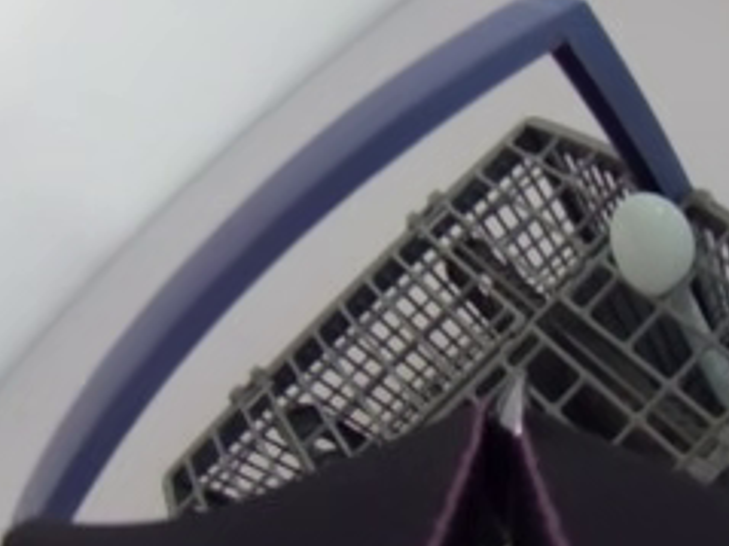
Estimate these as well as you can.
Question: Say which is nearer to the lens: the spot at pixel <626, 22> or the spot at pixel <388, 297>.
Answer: spot at pixel <388, 297>

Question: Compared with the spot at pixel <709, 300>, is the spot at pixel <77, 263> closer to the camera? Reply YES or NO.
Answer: NO.

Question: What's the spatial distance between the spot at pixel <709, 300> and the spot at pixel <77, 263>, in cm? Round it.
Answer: 62

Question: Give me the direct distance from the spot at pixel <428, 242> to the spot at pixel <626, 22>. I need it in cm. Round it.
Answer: 29

